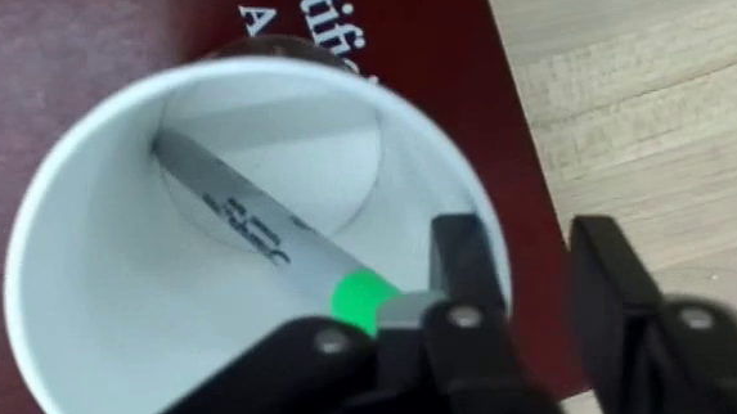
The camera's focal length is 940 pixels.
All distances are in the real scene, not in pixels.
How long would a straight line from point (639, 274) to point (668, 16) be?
0.179 metres.
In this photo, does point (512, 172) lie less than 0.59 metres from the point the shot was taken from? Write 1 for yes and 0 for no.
1
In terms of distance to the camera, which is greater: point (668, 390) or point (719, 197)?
Point (719, 197).
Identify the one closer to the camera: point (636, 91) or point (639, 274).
Point (639, 274).
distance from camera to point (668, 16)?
0.301 metres.
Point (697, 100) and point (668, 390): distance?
0.209 metres.
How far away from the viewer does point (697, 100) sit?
0.311 metres.
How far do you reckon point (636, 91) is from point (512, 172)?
0.061 metres.
